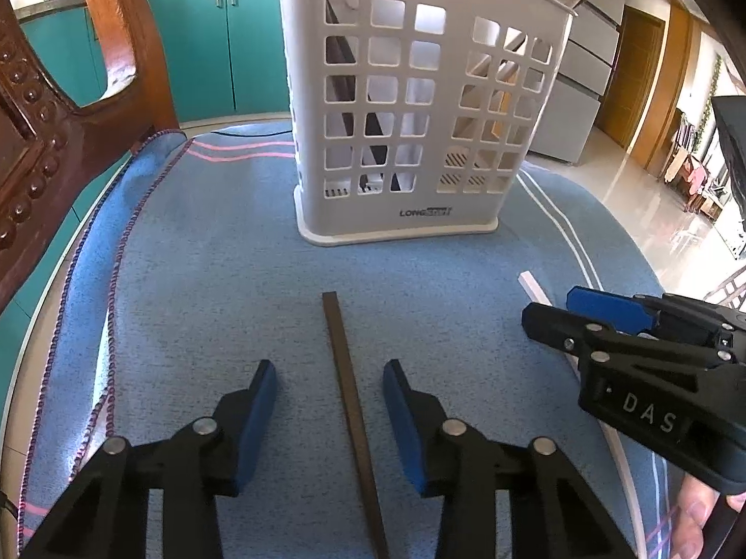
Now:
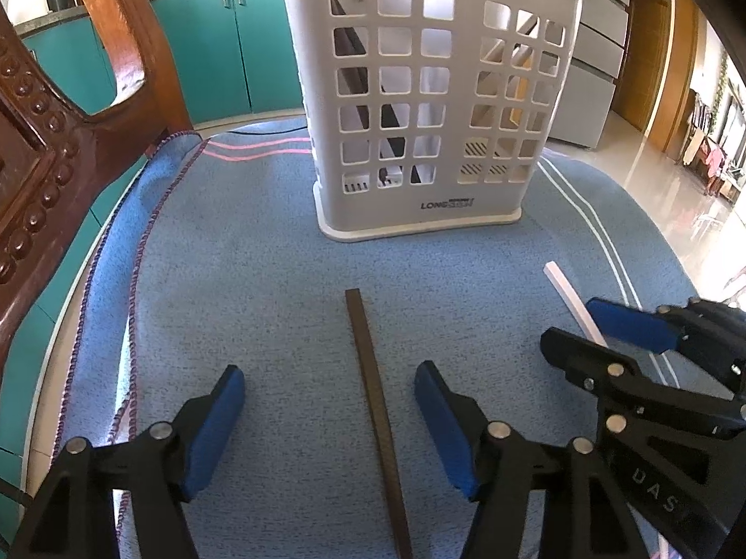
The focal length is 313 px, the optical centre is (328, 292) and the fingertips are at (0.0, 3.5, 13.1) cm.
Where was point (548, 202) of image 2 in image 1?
[525, 213]
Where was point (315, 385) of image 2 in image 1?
[290, 385]
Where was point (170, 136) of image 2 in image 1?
[156, 133]
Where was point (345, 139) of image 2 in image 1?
[329, 144]
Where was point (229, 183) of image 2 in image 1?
[211, 183]
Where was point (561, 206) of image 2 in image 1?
[537, 217]
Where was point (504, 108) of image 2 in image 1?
[486, 120]
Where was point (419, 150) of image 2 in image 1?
[401, 158]
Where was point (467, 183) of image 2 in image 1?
[446, 193]
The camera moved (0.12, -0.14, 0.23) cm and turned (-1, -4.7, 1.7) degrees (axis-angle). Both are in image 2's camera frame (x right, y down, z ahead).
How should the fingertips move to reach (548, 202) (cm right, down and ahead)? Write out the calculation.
In image 1: (525, 213)
Lens distortion: too large to triangulate
Depth by eye ≈ 17.7 cm
Right of the camera ≈ 15.8 cm
Down from the camera ≈ -6.5 cm
Offset = (right, down, depth) − fingertips = (15.8, -6.5, 17.7) − (0.0, 3.5, 13.1) = (15.8, -10.0, 4.6) cm
Between the fingers? no
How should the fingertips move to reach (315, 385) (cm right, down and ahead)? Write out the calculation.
In image 1: (290, 385)
Lens distortion: small
Corrected for the turn = (290, 385) rotated by (1, 4.7, -1.7) degrees = (319, 379)
Parallax in y = 379 − 385 = -6 px, too small to triangulate
Depth by eye ≈ 12.1 cm
Right of the camera = (x − centre x) × depth ÷ focal length = (315 − 328) × 12.1 ÷ 313 = -0.5 cm
Down from the camera = (y − centre y) × depth ÷ focal length = (385 − 292) × 12.1 ÷ 313 = 3.6 cm
Offset = (right, down, depth) − fingertips = (-0.5, 3.6, 12.1) − (0.0, 3.5, 13.1) = (-0.5, 0.1, -1.0) cm
Between the fingers? yes
